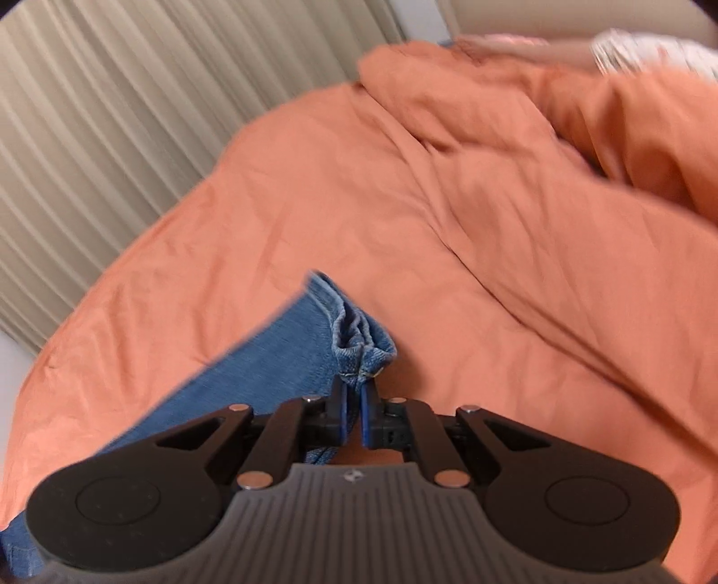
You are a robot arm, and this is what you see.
The camera is separated from the orange sheet located at (448, 224) by 0.270 m.
The camera is separated from the beige pleated curtain located at (111, 113) by 0.825 m.
The camera is separated from the spot at pixel (408, 310) by 0.239 m.
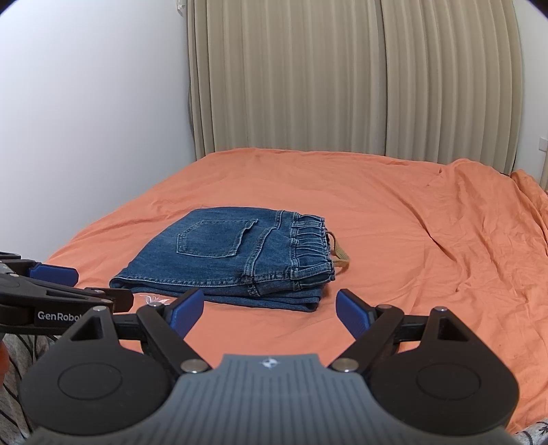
The camera is separated from the spot at pixel (336, 45) by 1.227 m.
The camera is separated from the spot at pixel (394, 101) by 1.270 m.
The camera is separated from the spot at pixel (443, 148) by 1.278 m.
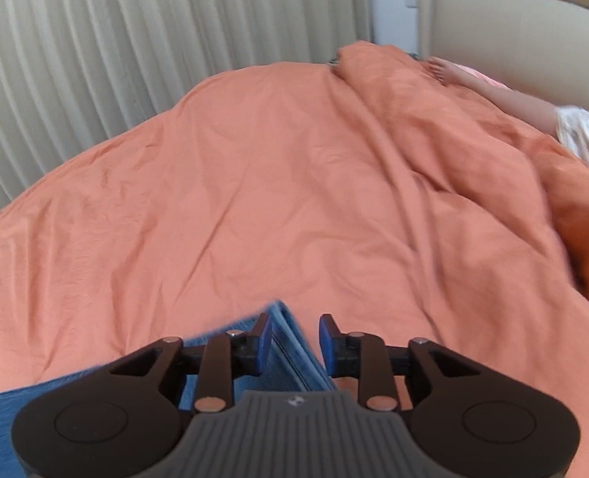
The camera is separated from the bunched cover located at (476, 152) by 0.226 m.
The camera is separated from the spot at pixel (88, 220) by 0.347 m.
The camera is separated from the spot at pixel (104, 232) by 0.318 m.
